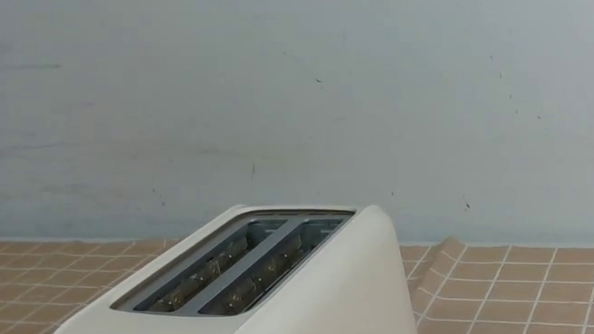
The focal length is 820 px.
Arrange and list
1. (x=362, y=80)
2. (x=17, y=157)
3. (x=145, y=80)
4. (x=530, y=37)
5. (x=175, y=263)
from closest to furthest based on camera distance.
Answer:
1. (x=175, y=263)
2. (x=530, y=37)
3. (x=362, y=80)
4. (x=145, y=80)
5. (x=17, y=157)

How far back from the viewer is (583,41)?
748 millimetres

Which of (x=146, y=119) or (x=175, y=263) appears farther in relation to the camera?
(x=146, y=119)

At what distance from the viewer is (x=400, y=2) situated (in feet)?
2.660

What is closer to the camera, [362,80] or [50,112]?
[362,80]

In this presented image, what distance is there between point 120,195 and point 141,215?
0.117 feet

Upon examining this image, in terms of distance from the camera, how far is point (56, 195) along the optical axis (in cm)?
109.9

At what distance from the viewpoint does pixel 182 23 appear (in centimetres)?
92.7

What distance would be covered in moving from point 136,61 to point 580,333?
58.1 cm

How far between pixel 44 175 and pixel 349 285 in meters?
0.707

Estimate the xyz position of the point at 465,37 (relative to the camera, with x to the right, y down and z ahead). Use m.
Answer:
(0.164, -0.127, 0.795)

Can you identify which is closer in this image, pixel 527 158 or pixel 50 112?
pixel 527 158

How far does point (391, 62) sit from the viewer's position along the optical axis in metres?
0.837

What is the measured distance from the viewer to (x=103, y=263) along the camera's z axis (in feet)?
3.407

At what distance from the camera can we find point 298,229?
54.2cm

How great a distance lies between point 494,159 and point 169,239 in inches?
16.88

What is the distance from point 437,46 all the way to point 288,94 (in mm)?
179

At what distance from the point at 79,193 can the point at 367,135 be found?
40.5 centimetres

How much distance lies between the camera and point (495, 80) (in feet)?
2.613

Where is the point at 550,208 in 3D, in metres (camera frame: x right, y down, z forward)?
(0.258, 0.042, 0.816)

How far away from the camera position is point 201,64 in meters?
0.936

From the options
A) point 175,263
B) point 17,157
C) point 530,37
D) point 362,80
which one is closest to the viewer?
point 175,263

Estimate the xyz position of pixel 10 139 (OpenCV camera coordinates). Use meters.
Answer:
(-0.353, -0.032, 1.097)
